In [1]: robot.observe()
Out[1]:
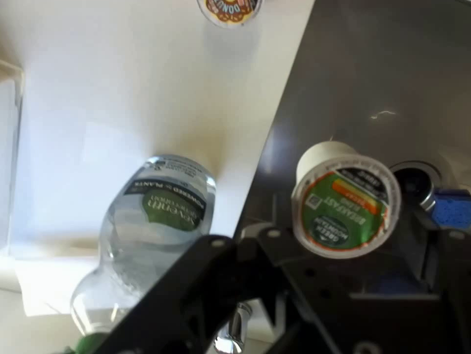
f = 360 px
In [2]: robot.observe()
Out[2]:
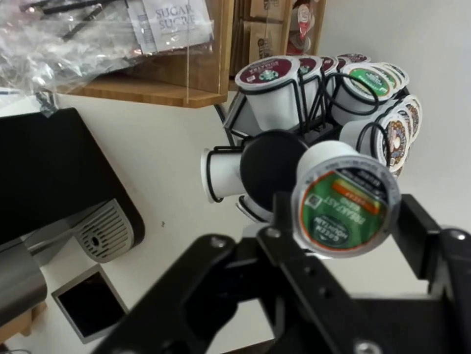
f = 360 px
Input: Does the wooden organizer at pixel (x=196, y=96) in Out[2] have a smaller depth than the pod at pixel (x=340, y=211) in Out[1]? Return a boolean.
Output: False
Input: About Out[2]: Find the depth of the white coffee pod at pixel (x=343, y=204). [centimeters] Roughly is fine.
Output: 16 cm.
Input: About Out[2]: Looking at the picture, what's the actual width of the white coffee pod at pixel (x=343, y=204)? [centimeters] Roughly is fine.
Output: 5 cm.
